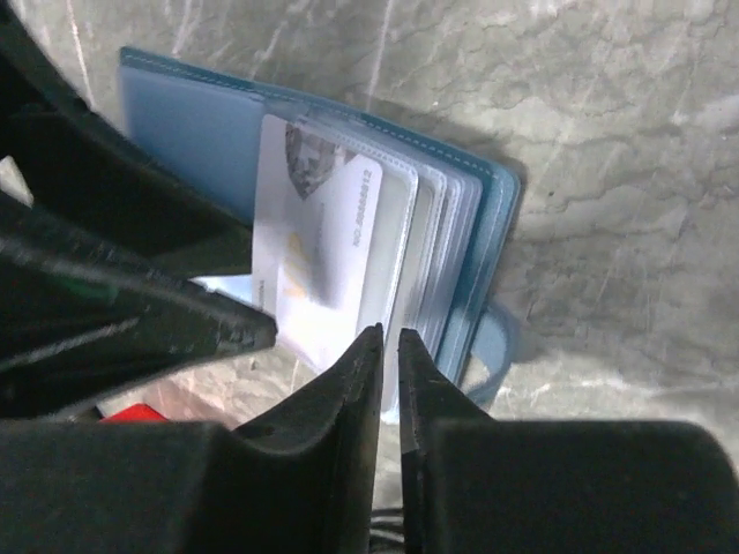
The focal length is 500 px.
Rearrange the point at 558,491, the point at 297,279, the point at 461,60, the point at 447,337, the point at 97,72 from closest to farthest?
the point at 558,491, the point at 461,60, the point at 447,337, the point at 297,279, the point at 97,72

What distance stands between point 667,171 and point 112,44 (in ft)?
0.844

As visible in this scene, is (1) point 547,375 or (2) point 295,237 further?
(2) point 295,237

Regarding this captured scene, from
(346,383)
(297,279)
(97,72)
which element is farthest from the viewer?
(97,72)

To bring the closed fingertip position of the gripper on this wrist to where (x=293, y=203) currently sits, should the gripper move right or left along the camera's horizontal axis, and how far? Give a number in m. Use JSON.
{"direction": "left", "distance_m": 0.032}

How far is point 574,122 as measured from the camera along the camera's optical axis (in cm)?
12.2

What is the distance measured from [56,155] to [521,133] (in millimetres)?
145

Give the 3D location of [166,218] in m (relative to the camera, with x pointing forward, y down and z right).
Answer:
(0.185, -0.021, -0.072)

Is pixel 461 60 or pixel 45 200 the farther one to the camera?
pixel 45 200

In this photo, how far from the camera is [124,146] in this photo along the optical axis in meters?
0.175

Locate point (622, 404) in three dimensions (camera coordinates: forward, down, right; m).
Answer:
(0.137, 0.036, 0.072)

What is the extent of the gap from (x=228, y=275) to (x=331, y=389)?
12.2cm

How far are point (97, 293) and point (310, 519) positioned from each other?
0.113 meters

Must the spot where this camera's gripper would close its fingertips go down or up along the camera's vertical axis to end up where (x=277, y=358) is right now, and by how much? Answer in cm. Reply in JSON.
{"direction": "down", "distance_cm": 2.1}

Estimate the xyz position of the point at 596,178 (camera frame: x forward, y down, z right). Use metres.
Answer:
(0.123, -0.025, 0.058)

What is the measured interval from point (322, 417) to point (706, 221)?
0.317 feet

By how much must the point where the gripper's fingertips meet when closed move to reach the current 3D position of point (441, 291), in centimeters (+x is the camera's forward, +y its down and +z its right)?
(0.5, -1.4, 1.6)

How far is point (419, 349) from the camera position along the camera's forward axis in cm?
12.1

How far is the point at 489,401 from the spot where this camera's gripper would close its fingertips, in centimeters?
4.7

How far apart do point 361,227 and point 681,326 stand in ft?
0.305

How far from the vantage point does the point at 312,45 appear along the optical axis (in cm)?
17.0

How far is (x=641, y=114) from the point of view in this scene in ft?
0.366

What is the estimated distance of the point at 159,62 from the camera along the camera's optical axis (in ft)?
0.614

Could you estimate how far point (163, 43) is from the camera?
225 mm

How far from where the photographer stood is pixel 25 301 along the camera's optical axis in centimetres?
14.0

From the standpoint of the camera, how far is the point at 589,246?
0.425 feet

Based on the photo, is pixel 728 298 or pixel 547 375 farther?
pixel 547 375
